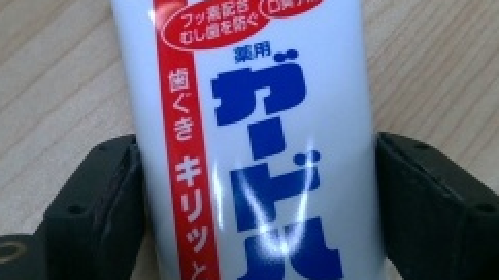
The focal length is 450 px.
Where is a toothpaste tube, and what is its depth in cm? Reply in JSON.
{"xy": [242, 38], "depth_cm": 9.6}
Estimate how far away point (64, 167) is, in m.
0.109
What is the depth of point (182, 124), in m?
0.093
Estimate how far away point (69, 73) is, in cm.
11.1
